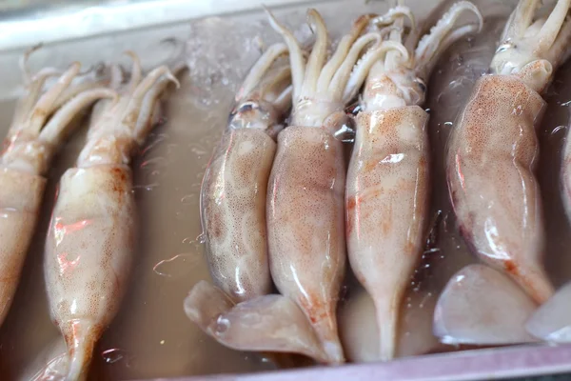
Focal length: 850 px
Looking at the point at 175,89 and the point at 301,311, the camera sits closer to the point at 301,311.
The distance between the lens and the fresh squid at 302,210 is 60.0 cm.
The distance from the camera to the point at 488,181 is 57.9 cm.
From the lens, the point at 117,319 is about 62.0 cm away.
